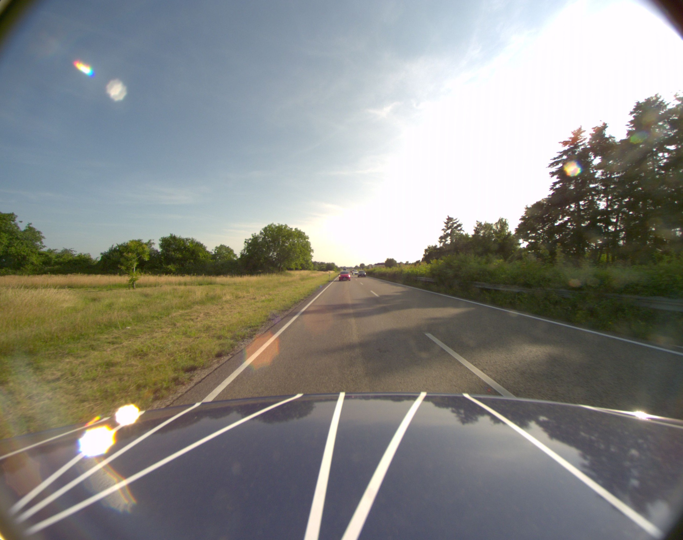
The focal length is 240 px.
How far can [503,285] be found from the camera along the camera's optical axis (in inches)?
393

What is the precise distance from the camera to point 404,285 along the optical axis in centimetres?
2395

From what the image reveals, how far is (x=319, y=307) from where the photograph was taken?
11.0 meters

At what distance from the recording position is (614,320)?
19.0 feet

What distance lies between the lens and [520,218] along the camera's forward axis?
111ft

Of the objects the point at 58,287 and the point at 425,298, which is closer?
the point at 425,298

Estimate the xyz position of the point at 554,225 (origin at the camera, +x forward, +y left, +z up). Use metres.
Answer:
(28.33, -24.98, 5.55)

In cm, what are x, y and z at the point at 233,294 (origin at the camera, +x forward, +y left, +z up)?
(1557, 707, -143)

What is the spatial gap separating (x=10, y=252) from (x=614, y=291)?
238 feet

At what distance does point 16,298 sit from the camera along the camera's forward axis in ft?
35.3

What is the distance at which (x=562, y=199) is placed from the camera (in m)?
26.3

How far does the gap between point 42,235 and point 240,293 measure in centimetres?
5516

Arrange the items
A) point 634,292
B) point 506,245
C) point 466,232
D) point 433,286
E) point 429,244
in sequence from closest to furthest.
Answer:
point 634,292, point 433,286, point 506,245, point 466,232, point 429,244

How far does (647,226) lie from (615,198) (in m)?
4.46

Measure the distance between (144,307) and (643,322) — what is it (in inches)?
650

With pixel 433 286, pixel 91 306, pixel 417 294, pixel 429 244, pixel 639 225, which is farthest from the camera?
pixel 429 244

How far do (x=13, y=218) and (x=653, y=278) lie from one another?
73.9m

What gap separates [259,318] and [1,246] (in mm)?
60419

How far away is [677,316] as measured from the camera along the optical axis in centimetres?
490

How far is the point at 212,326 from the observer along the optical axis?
7.32 m

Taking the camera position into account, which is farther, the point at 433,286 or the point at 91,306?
the point at 433,286

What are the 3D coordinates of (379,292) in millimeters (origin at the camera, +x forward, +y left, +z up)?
(16594, -2529, -1388)

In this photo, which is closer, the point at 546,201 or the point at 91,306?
the point at 91,306
